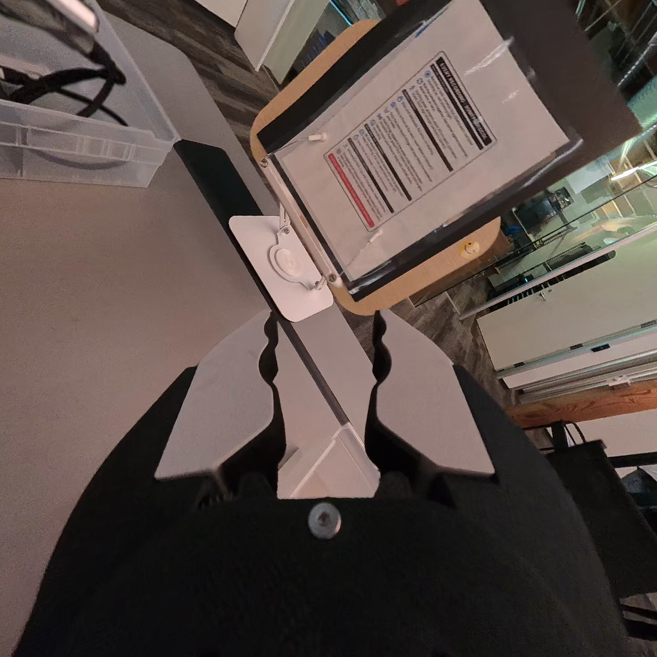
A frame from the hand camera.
(1) Which one is less deep in the scene, the grey table at (106,284) or the spot at pixel (656,36)?
a: the spot at pixel (656,36) b: the grey table at (106,284)
Solution: b
(2) which is nearer, the spot at pixel (36,185) or the spot at pixel (604,543)
a: the spot at pixel (604,543) b: the spot at pixel (36,185)
Solution: b
(3) Depth to the spot at pixel (247,146), please.
a: 1128 millimetres b: 1996 millimetres c: 3533 millimetres
Solution: b
(4) Tell me the distance from the viewpoint to the spot at pixel (463,206).
a: 1560 millimetres b: 347 millimetres c: 736 millimetres
Solution: b
(5) Work out whether the spot at pixel (22,575) or the spot at pixel (444,240) is the more distant one.
a: the spot at pixel (444,240) b: the spot at pixel (22,575)
Solution: a
(6) How far apart are the grey table at (106,284) and the spot at pixel (656,36) in real space, point to point?
a: 5081 millimetres b: 12213 millimetres c: 3277 millimetres d: 7877 millimetres
Solution: a
